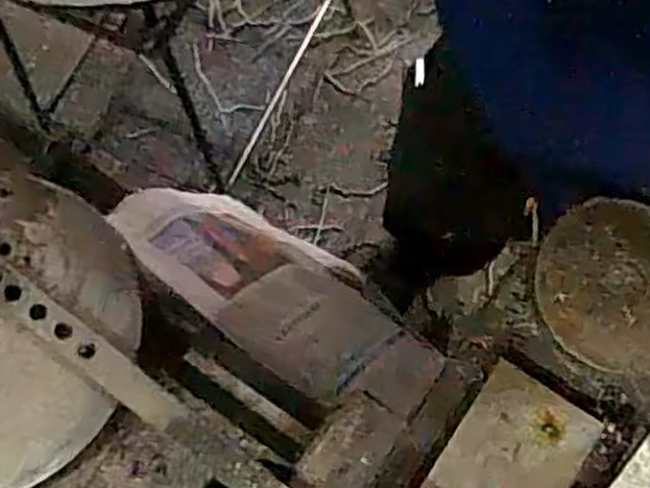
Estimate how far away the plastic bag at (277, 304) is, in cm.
59.7
